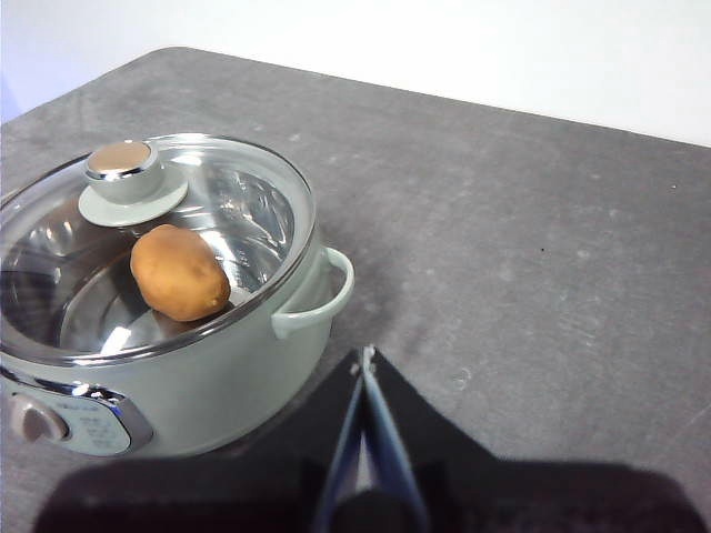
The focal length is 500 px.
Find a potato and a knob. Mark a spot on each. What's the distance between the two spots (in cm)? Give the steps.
Potato: pixel (181, 280), depth ≈ 37.2 cm
Knob: pixel (33, 421), depth ≈ 29.7 cm
Difference across the image ≈ 10.1 cm
Depth difference = 37.2 - 29.7 = 7.5 cm
Total distance = sqrt(difference across the image^2 + depth difference^2) = sqrt(10.1^2 + 7.5^2) = 12.6 cm
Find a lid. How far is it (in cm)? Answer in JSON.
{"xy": [72, 305], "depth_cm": 41.9}
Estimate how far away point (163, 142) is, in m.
0.427
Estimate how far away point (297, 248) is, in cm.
33.7
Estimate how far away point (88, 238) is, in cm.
42.3
